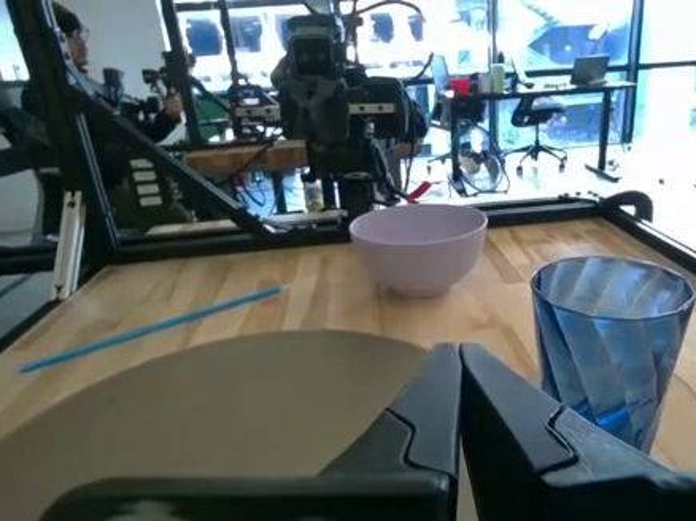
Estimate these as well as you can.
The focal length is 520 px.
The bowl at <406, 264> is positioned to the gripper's left.
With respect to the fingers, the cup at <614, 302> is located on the right.
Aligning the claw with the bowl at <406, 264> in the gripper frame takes 2.3 centimetres to the left and 10.6 centimetres down.
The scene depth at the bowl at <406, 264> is 50.7 centimetres.
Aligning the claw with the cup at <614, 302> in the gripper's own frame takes 10.8 centimetres to the right and 6.6 centimetres down.
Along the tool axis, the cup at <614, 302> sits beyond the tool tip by 19.5 centimetres.
